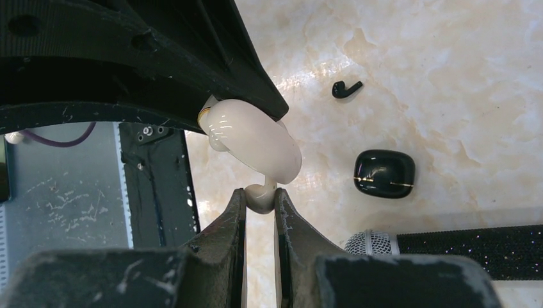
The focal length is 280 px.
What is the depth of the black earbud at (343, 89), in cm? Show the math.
Physical span ≈ 2.5 cm
Endpoints: (332, 89), (356, 89)
Apparent span = 356 − 332 = 24 px
Depth = focal length × physical span / apparent span = 280 × 2.5 / 24 = 29.2 cm
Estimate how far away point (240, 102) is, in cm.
12.1
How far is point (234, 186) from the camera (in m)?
0.344
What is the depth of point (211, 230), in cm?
8.9
